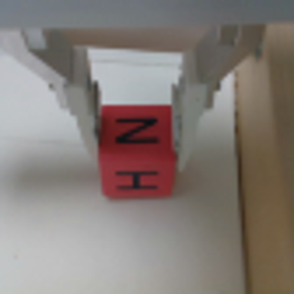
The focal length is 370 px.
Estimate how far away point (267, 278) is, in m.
0.141
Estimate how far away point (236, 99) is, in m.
0.239
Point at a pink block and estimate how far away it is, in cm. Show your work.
Position in the image: (138, 155)
Edges: (99, 152), (173, 152)
Apparent size = 173 − 99 = 74 px
Real size ≈ 3.8 cm
Depth = focal length × real size / apparent size = 370 × 3.8 / 74 = 19.0 cm
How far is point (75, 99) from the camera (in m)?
0.157
